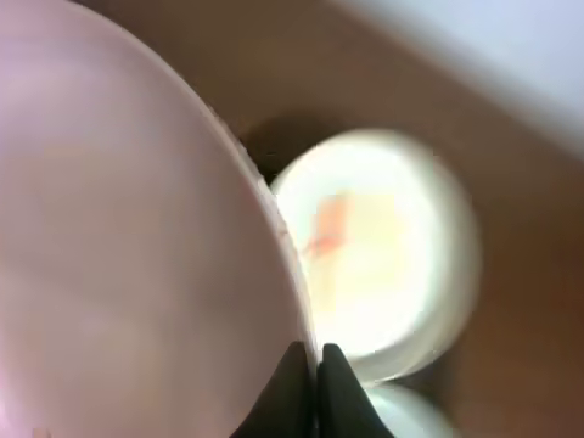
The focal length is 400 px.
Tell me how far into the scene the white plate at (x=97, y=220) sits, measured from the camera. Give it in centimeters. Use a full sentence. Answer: The distance between the lens and the white plate at (x=97, y=220) is 13 centimeters.
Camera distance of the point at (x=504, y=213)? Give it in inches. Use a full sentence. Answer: From where the picture was taken, the point at (x=504, y=213) is about 18 inches away.
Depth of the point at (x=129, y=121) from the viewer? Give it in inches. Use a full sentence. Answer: The camera is separated from the point at (x=129, y=121) by 5 inches.
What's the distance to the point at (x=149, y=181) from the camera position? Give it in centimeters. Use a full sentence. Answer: The distance between the lens and the point at (x=149, y=181) is 13 centimeters.
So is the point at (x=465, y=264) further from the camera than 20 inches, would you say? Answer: No
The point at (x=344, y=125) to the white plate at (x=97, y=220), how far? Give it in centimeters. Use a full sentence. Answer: The real-world distance between the point at (x=344, y=125) and the white plate at (x=97, y=220) is approximately 29 centimeters.
